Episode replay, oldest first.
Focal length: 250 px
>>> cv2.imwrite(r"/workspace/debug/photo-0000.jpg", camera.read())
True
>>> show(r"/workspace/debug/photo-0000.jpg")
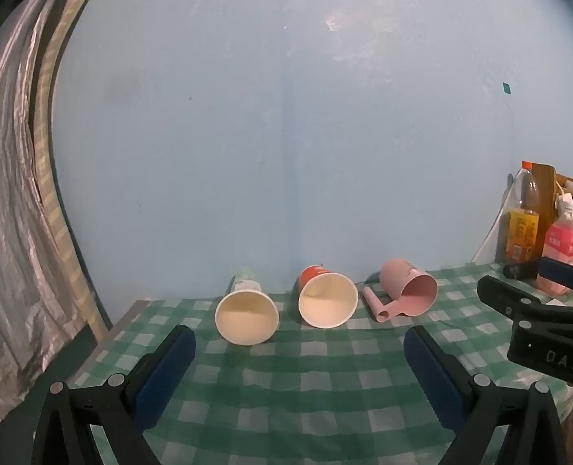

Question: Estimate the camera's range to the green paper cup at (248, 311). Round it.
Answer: about 37cm

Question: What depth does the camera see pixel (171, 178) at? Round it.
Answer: about 42cm

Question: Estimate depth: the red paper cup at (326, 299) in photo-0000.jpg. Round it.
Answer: about 39cm

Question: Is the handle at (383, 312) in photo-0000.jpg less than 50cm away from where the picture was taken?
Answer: yes

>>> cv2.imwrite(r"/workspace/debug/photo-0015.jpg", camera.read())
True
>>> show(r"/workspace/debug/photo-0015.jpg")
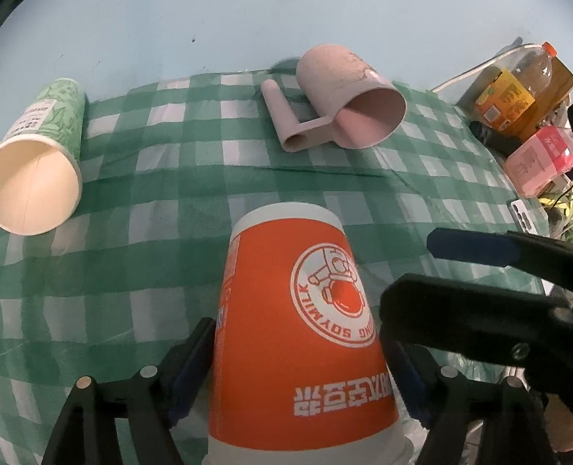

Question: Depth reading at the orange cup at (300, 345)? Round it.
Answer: about 7cm

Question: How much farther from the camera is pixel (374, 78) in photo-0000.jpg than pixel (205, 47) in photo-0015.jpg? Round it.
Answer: 19cm

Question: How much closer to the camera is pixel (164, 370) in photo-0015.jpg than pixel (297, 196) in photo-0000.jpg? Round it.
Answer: 37cm

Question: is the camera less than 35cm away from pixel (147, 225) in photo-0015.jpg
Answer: yes

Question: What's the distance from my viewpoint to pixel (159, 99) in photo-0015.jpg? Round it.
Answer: about 20cm

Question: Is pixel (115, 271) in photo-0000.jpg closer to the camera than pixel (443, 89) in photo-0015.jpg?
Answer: no

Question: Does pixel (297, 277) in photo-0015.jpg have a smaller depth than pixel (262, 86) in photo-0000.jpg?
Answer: yes

